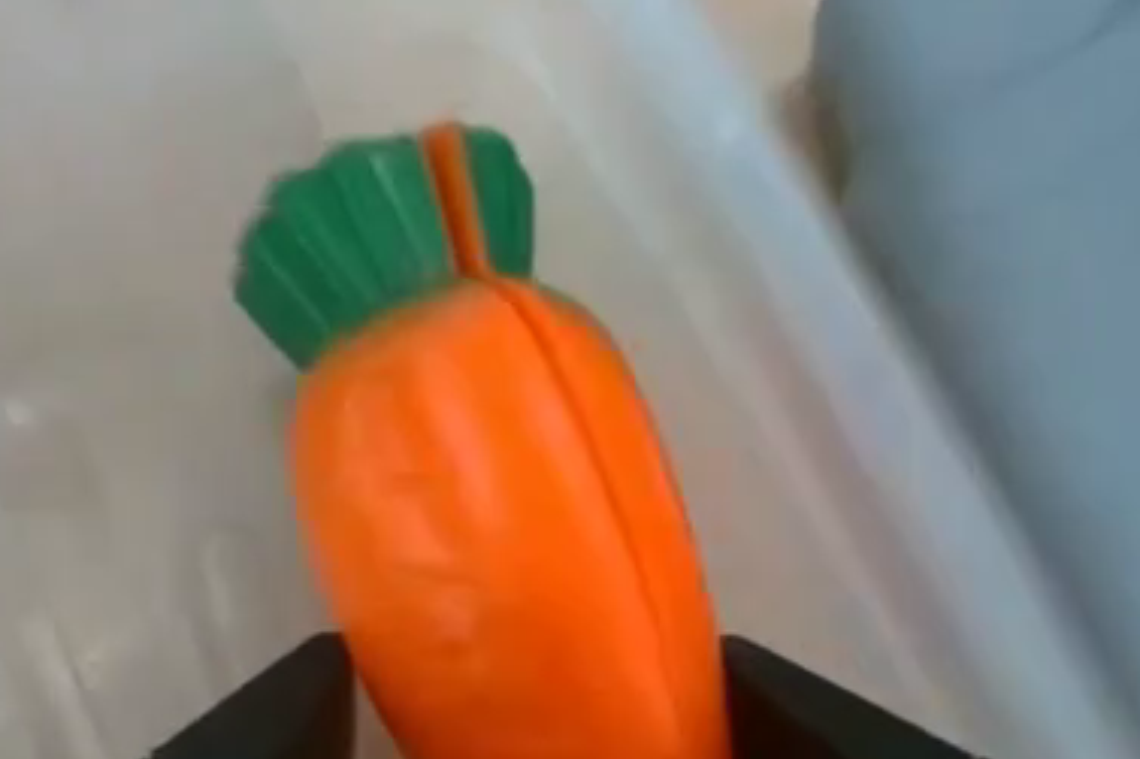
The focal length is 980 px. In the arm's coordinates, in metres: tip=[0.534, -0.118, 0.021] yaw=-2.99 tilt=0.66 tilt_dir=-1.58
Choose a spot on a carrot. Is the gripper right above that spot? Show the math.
Carrot: pixel (503, 645)
Where the gripper would land: (540, 688)
Offset right in the picture ≈ -0.007 m
Offset up in the picture ≈ 0.001 m
Picture right, in the arm's axes = (cos(yaw), sin(yaw)) = (cos(-2.99), sin(-2.99)) = (-0.989, -0.151)
Picture up, in the arm's axes = (-sin(yaw), cos(yaw)) = (0.151, -0.989)
Move = offset right × picture right + offset up × picture up = -0.007 × (-0.989, -0.151) + 0.001 × (0.151, -0.989) = (0.007, 0.000) m
Goal = tip + move = (0.534, -0.118) + (0.007, 0.000) = (0.541, -0.118) m
Distance to move = √(0.007² + 0.000²) = 0.007 m
Lined up (within 0.02 m)? 0.007 < 0.02, so yes
